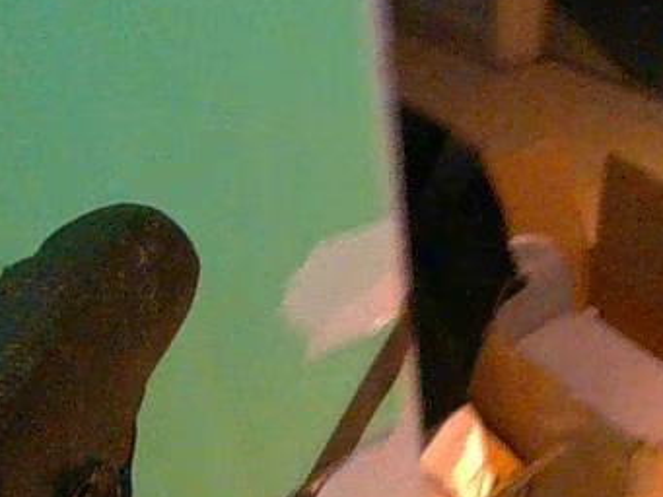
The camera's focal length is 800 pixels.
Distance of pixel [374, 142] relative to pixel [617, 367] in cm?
69.7 centimetres
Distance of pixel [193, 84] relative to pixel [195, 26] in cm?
1.4 centimetres
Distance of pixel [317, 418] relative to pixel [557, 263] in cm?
68.1 centimetres
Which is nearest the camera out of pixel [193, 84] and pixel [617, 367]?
Pixel [193, 84]
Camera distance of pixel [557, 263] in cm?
90.8 centimetres
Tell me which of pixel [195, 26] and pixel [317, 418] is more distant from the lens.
Pixel [317, 418]
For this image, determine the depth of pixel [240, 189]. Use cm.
21.5 centimetres
